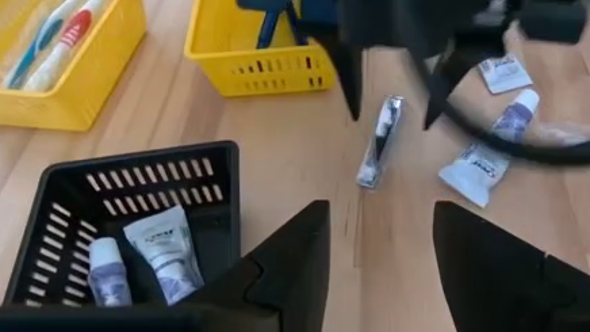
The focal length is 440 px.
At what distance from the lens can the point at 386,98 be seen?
0.34 m

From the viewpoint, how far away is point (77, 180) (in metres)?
0.27

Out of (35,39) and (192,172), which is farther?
(35,39)

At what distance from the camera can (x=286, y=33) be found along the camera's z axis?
0.39 m

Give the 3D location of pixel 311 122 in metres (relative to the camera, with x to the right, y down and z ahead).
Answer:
(0.014, -0.033, 0.334)

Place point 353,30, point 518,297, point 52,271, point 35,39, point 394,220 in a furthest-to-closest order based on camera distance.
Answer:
point 35,39 > point 394,220 > point 52,271 > point 353,30 > point 518,297

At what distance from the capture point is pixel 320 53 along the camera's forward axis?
307mm

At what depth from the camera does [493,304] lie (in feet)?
0.23

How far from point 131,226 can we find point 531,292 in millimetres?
263

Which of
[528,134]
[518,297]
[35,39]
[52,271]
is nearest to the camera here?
[518,297]

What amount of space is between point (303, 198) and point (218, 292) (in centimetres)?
23.2

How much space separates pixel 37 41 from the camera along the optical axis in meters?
0.37

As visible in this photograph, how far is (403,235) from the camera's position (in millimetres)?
274

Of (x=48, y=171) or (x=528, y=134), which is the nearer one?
(x=48, y=171)

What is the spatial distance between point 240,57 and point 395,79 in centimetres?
12.7

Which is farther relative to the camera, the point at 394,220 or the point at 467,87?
the point at 467,87

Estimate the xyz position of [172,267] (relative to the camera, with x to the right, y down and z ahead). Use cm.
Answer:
(-6.7, 5.6, 25.5)

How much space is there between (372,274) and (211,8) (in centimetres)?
24.6

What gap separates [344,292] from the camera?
0.26m

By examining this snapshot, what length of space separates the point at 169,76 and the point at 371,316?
25.5cm

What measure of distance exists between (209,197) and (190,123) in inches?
3.15

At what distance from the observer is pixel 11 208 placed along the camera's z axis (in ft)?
1.06

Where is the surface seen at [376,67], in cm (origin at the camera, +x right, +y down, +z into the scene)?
(6.9, -8.3, 36.0)
